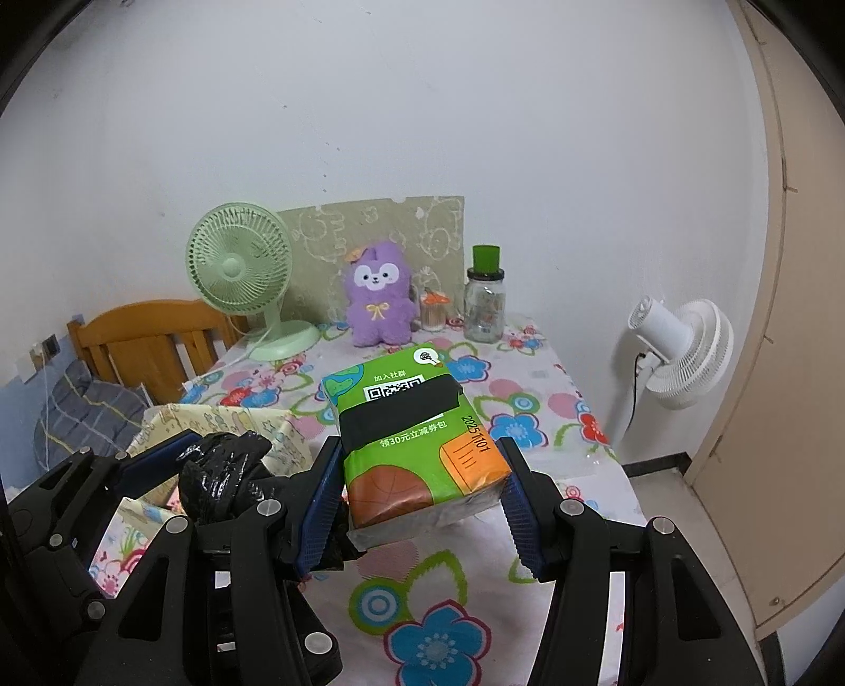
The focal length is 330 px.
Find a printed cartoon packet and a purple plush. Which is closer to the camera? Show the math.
Printed cartoon packet: pixel (423, 465), depth ≈ 9.8 cm
Purple plush: pixel (379, 313), depth ≈ 62.0 cm
Compare the depths: 9.8 < 62.0
Closer to the camera: printed cartoon packet
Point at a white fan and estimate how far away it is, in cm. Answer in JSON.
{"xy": [691, 344], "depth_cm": 55.4}
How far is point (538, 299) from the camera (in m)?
0.737
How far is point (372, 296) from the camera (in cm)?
62.2
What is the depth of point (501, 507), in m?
0.307
